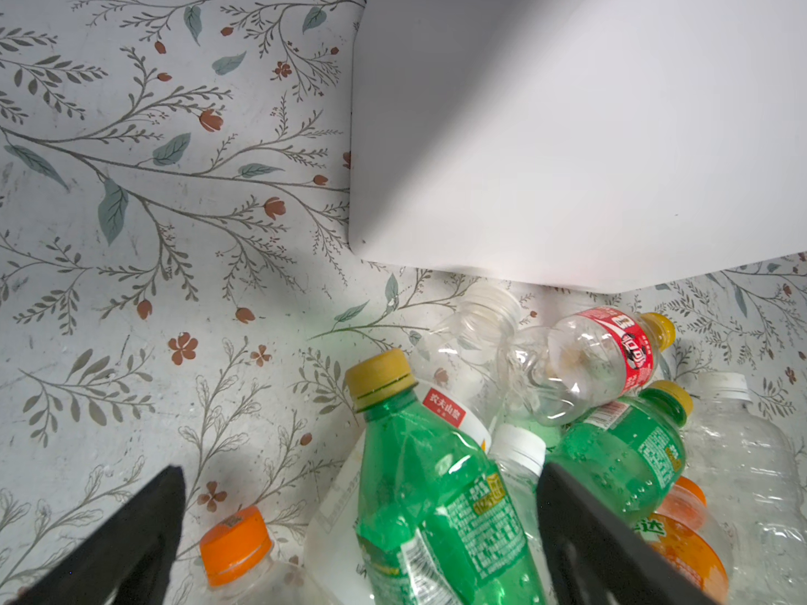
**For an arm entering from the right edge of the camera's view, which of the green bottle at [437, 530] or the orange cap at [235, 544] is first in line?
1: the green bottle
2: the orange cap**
1

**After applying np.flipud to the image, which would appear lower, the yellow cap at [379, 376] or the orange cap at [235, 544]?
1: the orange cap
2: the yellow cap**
2

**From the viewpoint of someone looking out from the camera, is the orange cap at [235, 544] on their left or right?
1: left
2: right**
1

